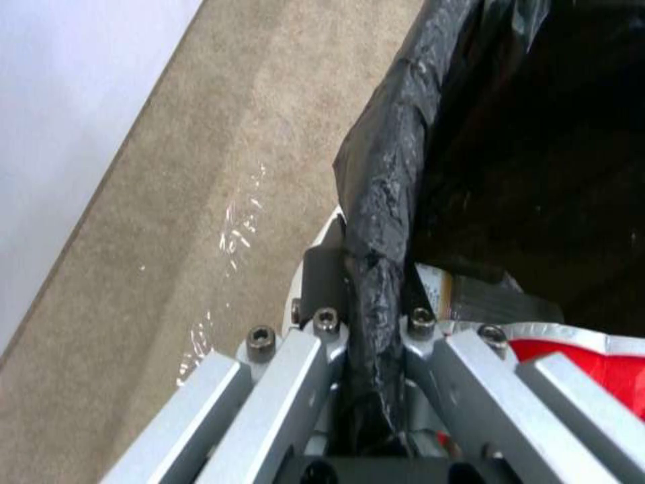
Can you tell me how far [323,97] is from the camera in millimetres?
626

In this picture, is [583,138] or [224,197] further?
[224,197]

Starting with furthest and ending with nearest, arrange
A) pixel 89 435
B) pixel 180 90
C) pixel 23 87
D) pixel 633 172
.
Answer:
pixel 180 90, pixel 89 435, pixel 23 87, pixel 633 172

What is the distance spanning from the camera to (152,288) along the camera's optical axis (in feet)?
1.445

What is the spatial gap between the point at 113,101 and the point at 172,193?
117 mm

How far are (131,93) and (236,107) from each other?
16.0 centimetres

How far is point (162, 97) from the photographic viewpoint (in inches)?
21.53

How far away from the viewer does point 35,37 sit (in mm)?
302

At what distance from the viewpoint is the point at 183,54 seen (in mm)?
587

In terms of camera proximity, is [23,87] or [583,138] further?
[23,87]

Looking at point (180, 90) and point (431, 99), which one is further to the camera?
point (180, 90)

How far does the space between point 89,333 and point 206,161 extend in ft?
0.791

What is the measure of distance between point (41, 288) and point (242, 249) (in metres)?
0.250

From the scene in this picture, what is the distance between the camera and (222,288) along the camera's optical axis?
459 mm

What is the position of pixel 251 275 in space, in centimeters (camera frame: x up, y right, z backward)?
(-3.7, -10.1, -47.5)

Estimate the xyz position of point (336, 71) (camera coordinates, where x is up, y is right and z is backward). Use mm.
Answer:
(256, 31, -658)

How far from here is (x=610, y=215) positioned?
0.188 metres

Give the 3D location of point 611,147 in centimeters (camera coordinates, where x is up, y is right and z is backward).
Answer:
(3.8, 15.6, -17.5)

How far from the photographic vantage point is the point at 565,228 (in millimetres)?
207

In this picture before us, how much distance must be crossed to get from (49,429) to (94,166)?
24.8cm

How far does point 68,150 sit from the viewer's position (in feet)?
1.269

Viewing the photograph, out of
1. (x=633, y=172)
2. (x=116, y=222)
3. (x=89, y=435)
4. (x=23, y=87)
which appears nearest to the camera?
(x=633, y=172)

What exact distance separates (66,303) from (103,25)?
26.0 cm
